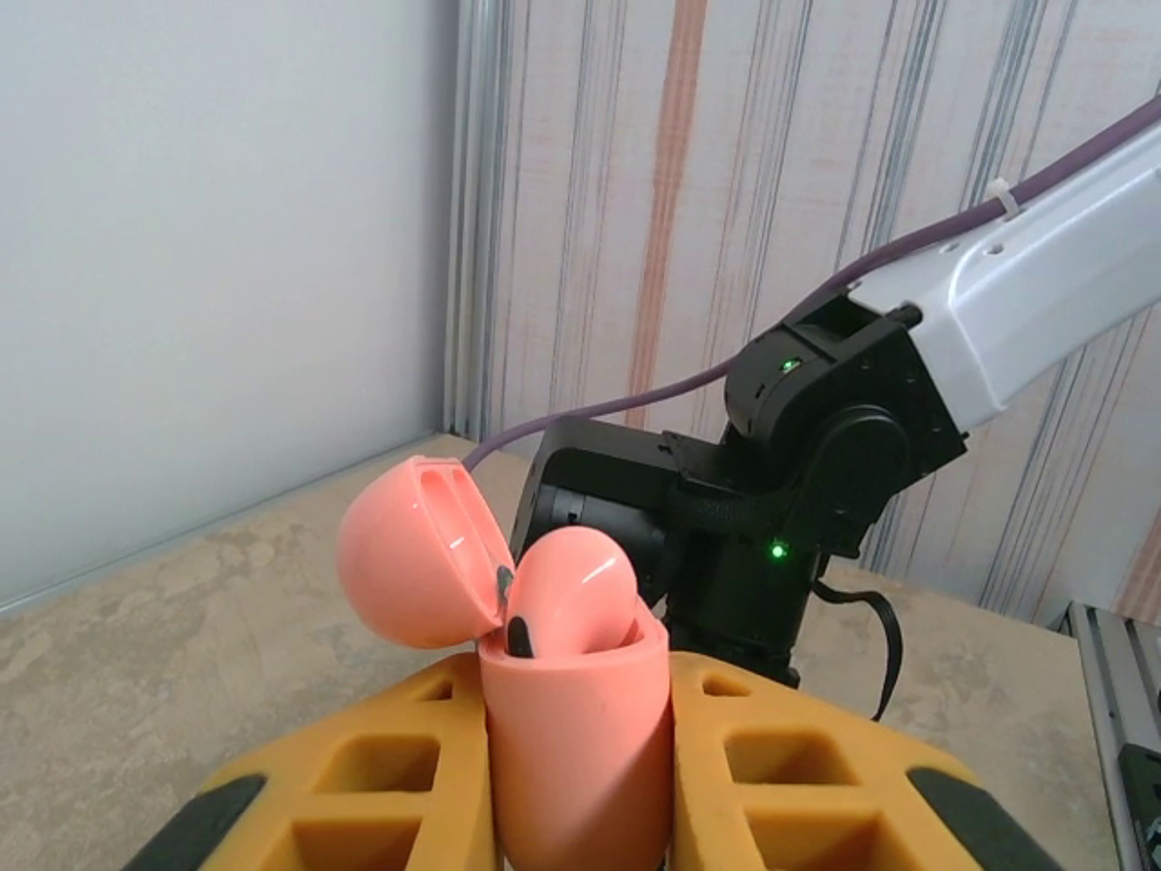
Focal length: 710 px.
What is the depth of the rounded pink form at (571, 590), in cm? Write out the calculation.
Actual span ~ 1.5 cm
Opposite edges: (509, 598), (635, 582)
Span in the image = sqrt((635 - 509)**2 + (598 - 582)**2) = 127 px
Distance = focal length * actual span / span in the image = 710 * 1.5 / 127 = 8.4 cm
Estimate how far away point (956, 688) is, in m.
0.54
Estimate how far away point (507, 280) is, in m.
0.90
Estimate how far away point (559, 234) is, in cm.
84.7
